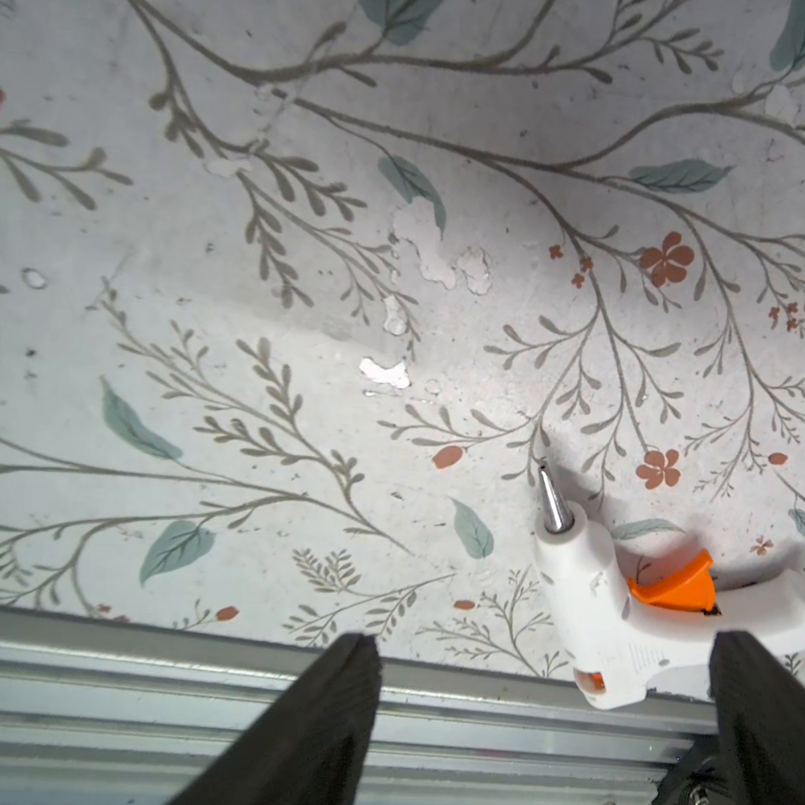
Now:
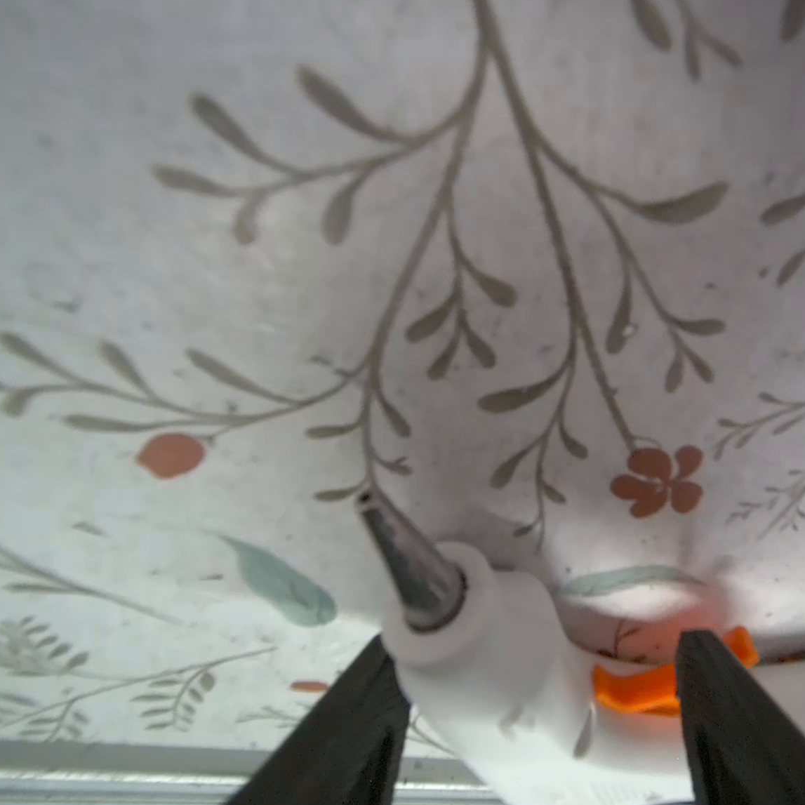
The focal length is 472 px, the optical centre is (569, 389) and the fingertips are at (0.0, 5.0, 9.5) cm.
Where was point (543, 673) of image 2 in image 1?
[608, 563]
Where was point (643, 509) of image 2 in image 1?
[652, 484]
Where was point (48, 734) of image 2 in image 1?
[310, 640]
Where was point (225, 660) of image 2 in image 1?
[426, 583]
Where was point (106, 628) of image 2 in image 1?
[377, 558]
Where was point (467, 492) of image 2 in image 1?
[570, 474]
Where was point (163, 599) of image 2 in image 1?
[412, 538]
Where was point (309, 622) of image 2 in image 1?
[478, 555]
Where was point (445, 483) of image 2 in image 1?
[560, 469]
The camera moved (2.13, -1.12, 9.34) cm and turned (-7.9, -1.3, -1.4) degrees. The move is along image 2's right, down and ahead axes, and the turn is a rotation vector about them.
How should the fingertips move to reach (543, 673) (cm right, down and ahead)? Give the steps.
Same point in image 1: (608, 563)
Lens distortion: small
Corrected for the turn = (608, 563) rotated by (7.9, 1.3, 1.4) degrees = (614, 493)
Disparity in y = 493 - 673 = -180 px
Pixels from centre = 493 - 389 = 104 px
Depth = (focal length × move down - pixels from centre × move ahead) / disparity = (472 × (-1.12) - 104 × 9.34) / (-180) = (-528.64 - 971.36) / (-180) = -1500 / (-180) = 8.3 cm
Right of the camera ≈ -0.4 cm
Down from the camera ≈ 4.7 cm
Offset = (right, down, depth) - fingertips = (-0.4, 4.7, 8.3) - (0.0, 5.0, 9.5) = (-0.4, -0.3, -1.2) cm
Between the fingers? yes
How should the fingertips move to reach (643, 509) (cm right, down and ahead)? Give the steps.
Same point in image 1: (652, 484)
Lens distortion: small
Corrected for the turn = (652, 484) rotated by (7.9, 1.3, 1.4) degrees = (660, 420)
Disparity in y = 420 - 509 = -89 px
Pixels from centre = 420 - 389 = 31 px
Depth = (focal length × move down - pixels from centre × move ahead) / disparity = (472 × (-1.12) - 31 × 9.34) / (-89) = (-528.64 - 289.54) / (-89) = -818.18 / (-89) = 9.2 cm
Right of the camera ≈ 1.5 cm
Down from the camera ≈ 2.2 cm
Offset = (right, down, depth) - fingertips = (1.5, 2.2, 9.2) - (0.0, 5.0, 9.5) = (1.5, -2.8, -0.3) cm
Between the fingers? no
